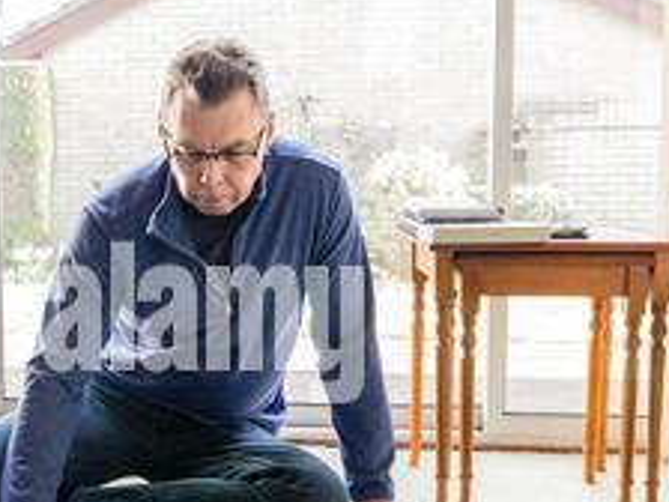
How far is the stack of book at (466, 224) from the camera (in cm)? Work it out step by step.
Opposite edges: (398, 225), (553, 225)
Actual span ~ 26.0 cm
Apparent span = 553 - 398 = 155 px
Focal length ~ 1300 px
Distance = focal length * actual span / apparent span = 1300 * 26.0 / 155 = 218.1 cm
